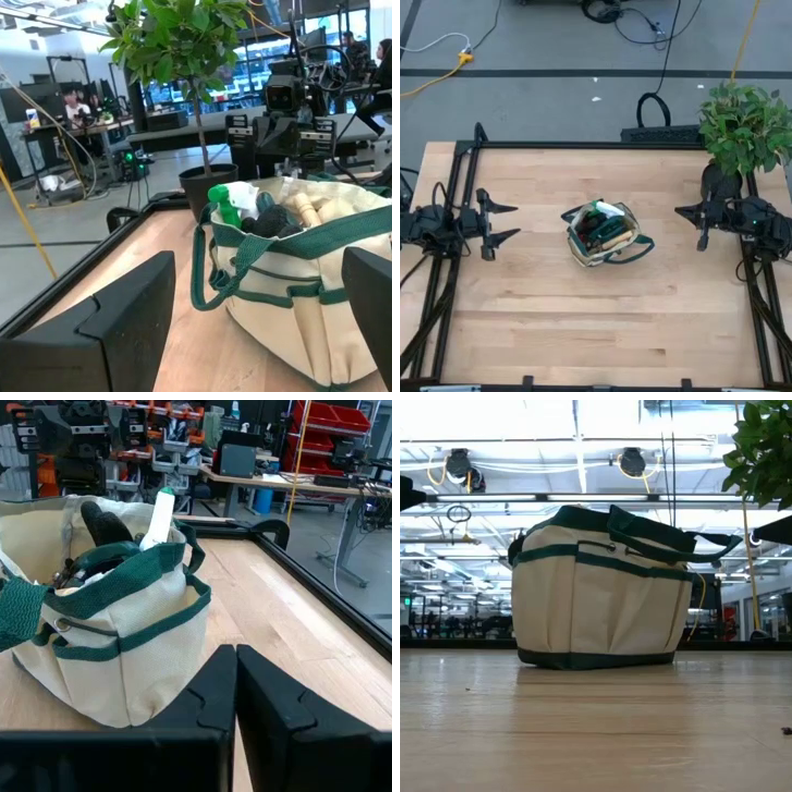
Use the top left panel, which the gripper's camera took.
<question>Which direction, left or right, aligns the end effector with the pale wooden tool handles at column 308, row 210?
[A] right
[B] left</question>
<answer>[A] right</answer>
<question>Going 30 centimetres along the direction the fingers point: short of the pale wooden tool handles at column 308, row 210 still?
[A] Yes
[B] No</question>
<answer>[B] No</answer>
